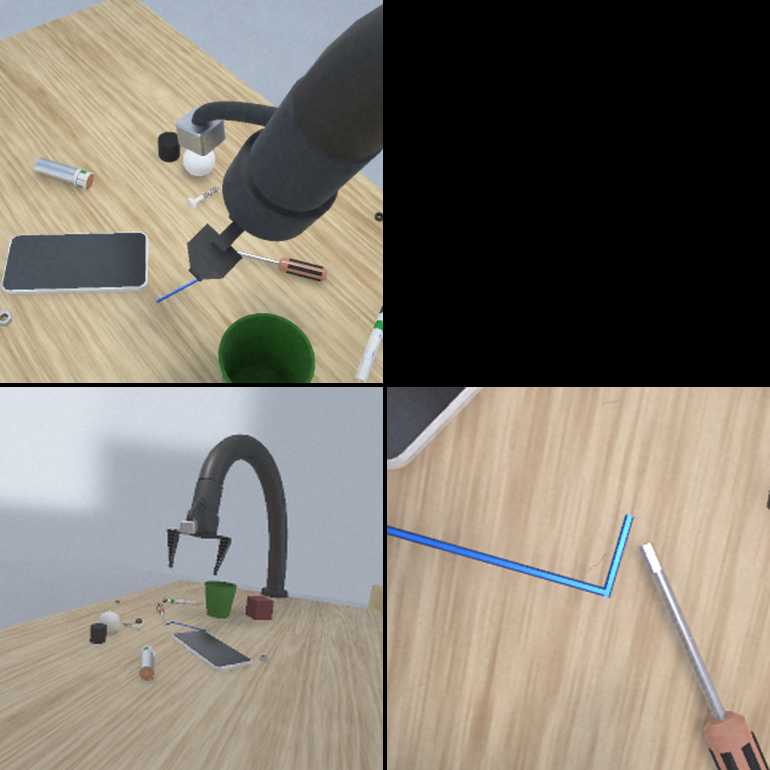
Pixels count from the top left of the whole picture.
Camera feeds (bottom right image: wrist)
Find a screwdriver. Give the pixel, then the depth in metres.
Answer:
[728,733], 0.185 metres

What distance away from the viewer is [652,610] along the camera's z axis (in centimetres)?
19.7

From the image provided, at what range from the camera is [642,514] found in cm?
19.6

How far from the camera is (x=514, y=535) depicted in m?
0.193

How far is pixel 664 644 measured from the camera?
198 mm

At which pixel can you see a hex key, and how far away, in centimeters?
[523, 567], 19.1 centimeters

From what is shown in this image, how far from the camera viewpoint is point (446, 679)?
0.635 ft
